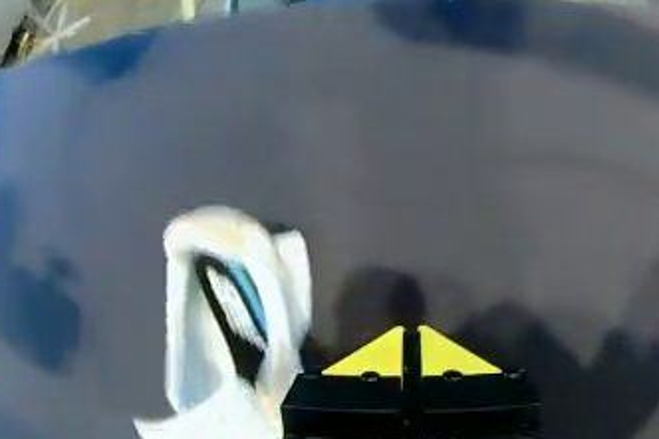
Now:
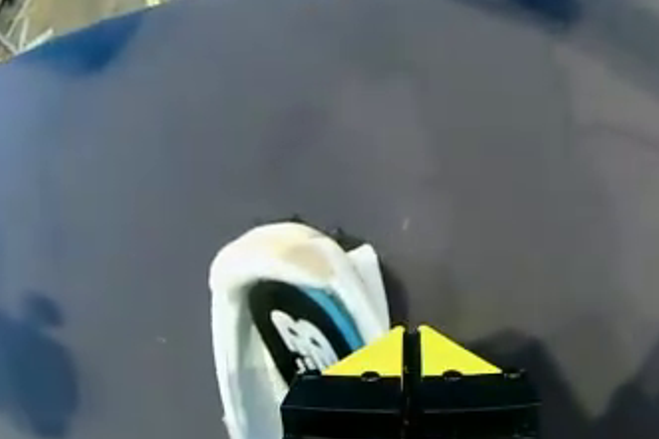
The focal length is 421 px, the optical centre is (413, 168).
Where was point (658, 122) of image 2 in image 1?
[583, 151]
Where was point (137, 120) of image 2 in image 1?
[146, 122]
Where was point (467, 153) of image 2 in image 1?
[394, 169]
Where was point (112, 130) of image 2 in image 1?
[126, 128]
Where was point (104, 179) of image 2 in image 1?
[117, 168]
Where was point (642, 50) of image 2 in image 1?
[581, 82]
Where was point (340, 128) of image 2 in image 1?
[296, 141]
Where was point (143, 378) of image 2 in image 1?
[131, 324]
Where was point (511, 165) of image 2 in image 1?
[430, 182]
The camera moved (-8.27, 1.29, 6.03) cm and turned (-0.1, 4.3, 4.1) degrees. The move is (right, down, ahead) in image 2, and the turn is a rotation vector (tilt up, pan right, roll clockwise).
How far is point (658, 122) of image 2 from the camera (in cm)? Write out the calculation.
Same point in image 1: (583, 151)
Lens distortion: too large to triangulate
Depth ≈ 31.6 cm
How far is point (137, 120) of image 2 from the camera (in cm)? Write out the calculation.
Same point in image 1: (146, 122)
Lens distortion: too large to triangulate
Depth ≈ 30.3 cm
